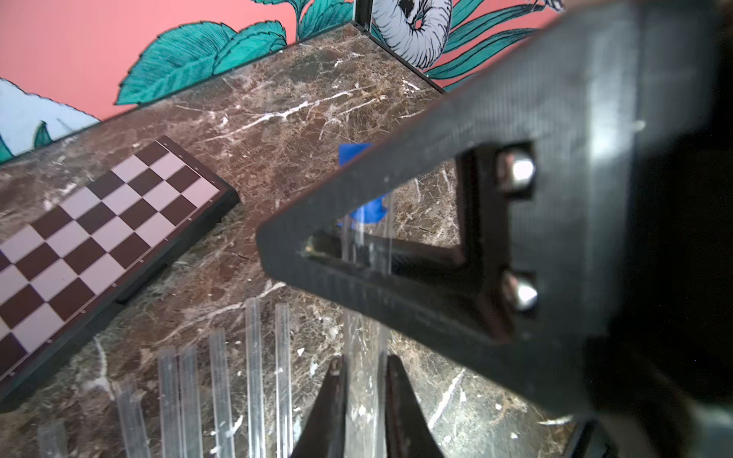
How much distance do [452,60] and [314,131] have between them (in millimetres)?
351

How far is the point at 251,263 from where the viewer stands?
1.082 feet

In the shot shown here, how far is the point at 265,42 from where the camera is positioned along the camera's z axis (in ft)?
1.780

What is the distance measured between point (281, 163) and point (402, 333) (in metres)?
0.386

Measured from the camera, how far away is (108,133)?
395mm

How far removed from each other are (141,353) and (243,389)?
4.59 inches

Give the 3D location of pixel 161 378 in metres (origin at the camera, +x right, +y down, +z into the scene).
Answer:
(-0.205, 0.151, 0.265)

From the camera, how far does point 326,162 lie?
415mm

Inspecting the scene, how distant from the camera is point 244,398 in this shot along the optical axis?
0.266m

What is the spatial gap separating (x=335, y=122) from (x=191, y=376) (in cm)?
39.0

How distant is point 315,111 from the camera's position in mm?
463

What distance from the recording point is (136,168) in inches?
13.39

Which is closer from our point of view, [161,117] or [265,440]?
[265,440]

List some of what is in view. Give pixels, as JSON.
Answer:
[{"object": "test tube", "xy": [363, 337]}, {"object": "blue stopper", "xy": [370, 210]}]

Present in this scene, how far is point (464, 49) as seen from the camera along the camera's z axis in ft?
1.722

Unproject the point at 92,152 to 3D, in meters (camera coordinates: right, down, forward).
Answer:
(-0.395, -0.096, 0.378)

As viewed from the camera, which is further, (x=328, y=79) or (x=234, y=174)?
(x=328, y=79)

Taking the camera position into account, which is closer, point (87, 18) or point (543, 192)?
point (543, 192)
